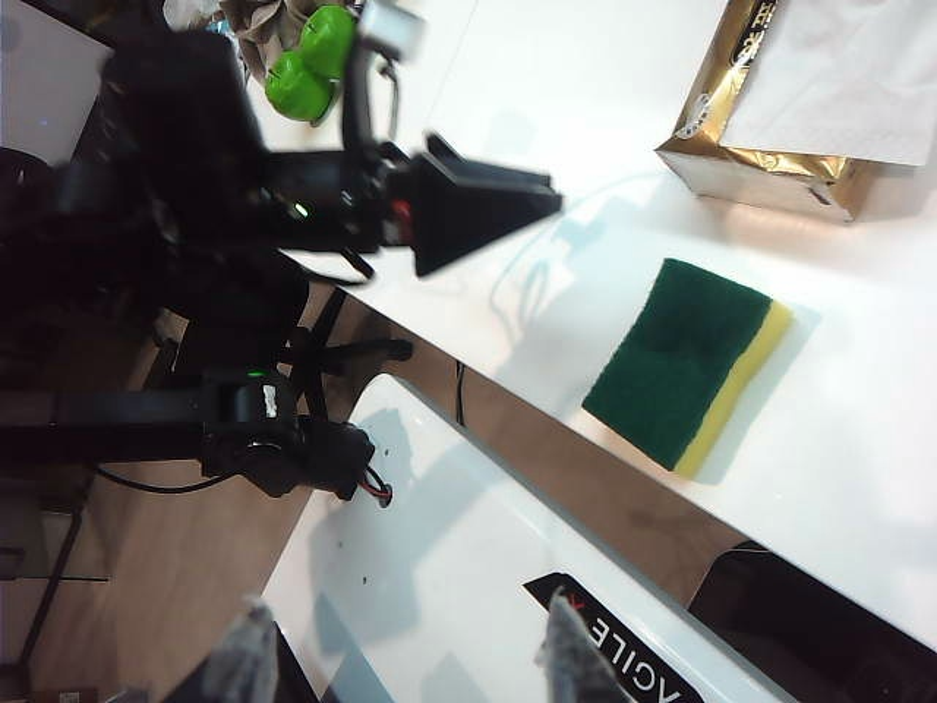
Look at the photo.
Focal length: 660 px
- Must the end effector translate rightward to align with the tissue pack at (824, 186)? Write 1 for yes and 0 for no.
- 1
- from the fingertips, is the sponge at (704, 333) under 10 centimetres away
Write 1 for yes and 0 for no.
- 0
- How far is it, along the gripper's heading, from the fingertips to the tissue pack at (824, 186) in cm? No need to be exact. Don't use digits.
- twenty-five centimetres
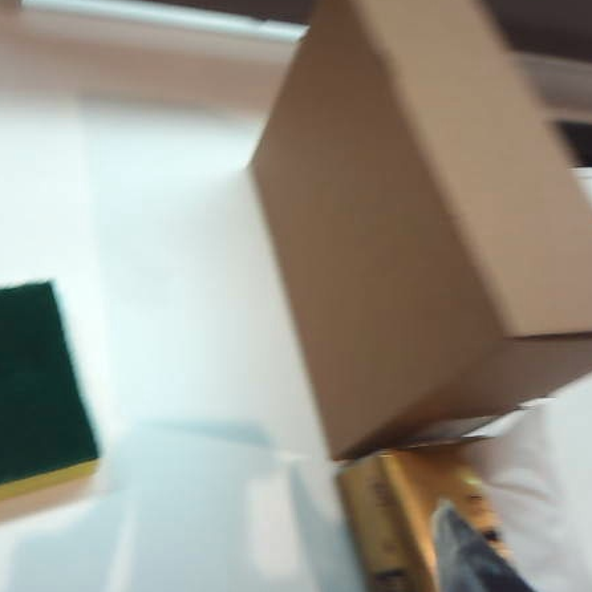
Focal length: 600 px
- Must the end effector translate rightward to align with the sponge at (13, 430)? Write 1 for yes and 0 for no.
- 0
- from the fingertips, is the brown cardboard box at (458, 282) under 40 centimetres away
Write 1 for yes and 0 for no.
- 1
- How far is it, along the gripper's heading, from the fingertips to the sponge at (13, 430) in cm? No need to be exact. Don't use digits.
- fifteen centimetres
